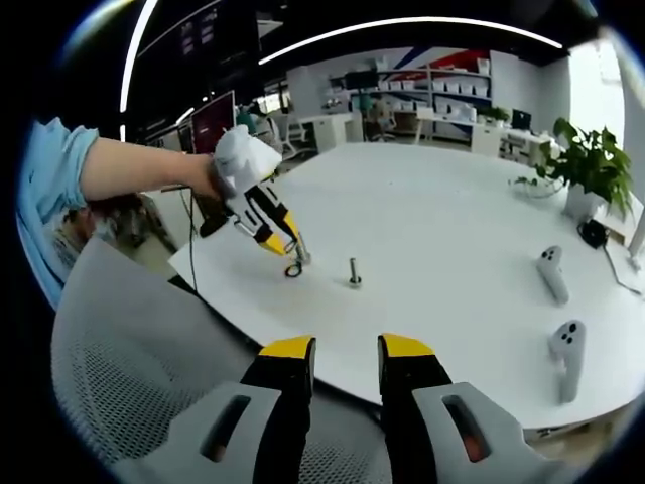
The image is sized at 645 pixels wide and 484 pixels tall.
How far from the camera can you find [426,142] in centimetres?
429.2

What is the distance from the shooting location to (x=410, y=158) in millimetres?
873

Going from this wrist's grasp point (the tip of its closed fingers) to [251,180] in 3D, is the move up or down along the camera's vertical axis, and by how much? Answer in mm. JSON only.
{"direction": "up", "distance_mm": 126}

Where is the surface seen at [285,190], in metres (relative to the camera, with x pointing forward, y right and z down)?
(0.745, -0.192, -0.187)

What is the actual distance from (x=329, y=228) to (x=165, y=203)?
6.285ft

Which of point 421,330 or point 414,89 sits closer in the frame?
point 421,330

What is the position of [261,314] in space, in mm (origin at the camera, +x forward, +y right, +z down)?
(329, -130, 123)

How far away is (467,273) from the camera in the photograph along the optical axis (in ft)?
1.09

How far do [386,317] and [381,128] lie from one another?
4.82 meters

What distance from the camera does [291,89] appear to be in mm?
5204

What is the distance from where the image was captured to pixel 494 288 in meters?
0.29

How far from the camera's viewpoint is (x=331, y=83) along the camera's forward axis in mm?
5028

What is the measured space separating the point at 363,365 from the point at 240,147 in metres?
0.30

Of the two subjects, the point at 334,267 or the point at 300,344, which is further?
the point at 334,267

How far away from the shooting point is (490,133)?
2041 millimetres

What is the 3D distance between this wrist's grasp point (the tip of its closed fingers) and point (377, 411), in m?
0.16

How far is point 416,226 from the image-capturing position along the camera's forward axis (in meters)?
0.46

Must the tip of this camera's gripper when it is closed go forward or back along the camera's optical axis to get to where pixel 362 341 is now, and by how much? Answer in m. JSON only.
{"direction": "forward", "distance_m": 0.144}

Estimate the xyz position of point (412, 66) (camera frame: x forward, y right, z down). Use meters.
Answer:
(3.904, 1.938, -4.586)

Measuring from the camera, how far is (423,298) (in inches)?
12.19

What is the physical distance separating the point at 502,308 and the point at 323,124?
3.87m

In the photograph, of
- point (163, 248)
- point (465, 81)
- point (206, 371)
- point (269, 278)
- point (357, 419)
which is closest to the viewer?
point (357, 419)

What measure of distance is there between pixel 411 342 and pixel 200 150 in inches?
42.68

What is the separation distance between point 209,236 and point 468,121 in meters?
3.35

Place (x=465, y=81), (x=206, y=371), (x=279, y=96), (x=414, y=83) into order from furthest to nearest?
(x=279, y=96) > (x=414, y=83) > (x=465, y=81) > (x=206, y=371)

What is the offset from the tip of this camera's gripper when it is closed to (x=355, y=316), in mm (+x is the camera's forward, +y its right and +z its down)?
(179, 14, 57)

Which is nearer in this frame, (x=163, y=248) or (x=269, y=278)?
(x=269, y=278)
